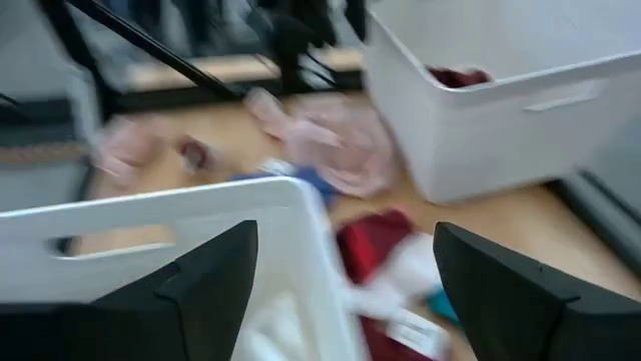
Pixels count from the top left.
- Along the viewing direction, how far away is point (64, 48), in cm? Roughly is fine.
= 53
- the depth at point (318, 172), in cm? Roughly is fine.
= 52
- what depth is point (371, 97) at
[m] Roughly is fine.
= 0.68
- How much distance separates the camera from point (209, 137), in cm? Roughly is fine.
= 60
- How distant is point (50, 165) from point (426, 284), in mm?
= 626
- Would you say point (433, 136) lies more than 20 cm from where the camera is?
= Yes
